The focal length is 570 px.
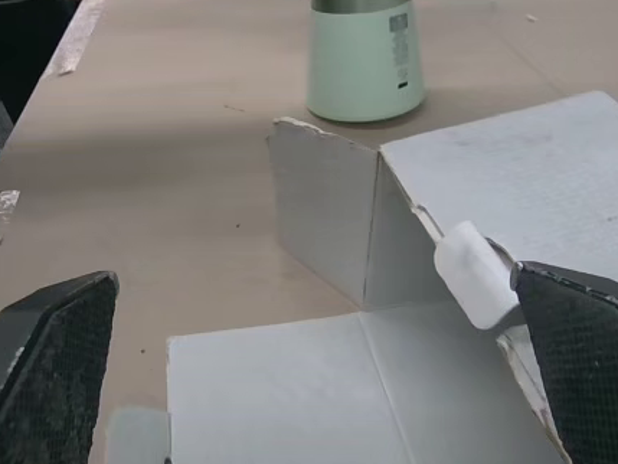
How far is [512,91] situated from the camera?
0.41 metres

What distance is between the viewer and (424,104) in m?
0.40

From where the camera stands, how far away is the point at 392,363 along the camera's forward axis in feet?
0.76

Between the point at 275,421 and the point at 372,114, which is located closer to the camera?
the point at 275,421

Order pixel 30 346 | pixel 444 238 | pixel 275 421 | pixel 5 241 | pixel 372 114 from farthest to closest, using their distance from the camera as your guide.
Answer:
pixel 372 114 > pixel 5 241 > pixel 275 421 > pixel 444 238 > pixel 30 346

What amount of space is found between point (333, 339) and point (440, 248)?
0.321ft

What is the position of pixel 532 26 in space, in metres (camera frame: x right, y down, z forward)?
(0.198, -0.183, 0.515)

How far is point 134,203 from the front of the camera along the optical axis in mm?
313

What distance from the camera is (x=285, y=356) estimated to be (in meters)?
0.23

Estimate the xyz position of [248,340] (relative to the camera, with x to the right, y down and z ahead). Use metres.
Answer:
(-0.026, 0.046, 0.238)

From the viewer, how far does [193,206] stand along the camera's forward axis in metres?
0.31

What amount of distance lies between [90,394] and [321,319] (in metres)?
0.17

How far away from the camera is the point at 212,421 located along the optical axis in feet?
0.68

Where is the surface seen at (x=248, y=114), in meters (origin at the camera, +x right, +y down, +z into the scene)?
(-0.043, -0.082, 0.393)

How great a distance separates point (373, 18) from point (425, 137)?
17.6cm

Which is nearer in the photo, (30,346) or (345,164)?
(30,346)

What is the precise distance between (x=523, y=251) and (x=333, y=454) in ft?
0.33

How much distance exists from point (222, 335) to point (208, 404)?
0.04 metres

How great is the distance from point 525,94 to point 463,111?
5.6cm

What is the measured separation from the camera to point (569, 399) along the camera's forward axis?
87mm

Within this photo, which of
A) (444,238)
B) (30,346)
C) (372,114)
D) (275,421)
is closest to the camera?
(30,346)

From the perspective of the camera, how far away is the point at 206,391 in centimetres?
21.8

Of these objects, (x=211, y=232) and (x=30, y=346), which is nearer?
(x=30, y=346)
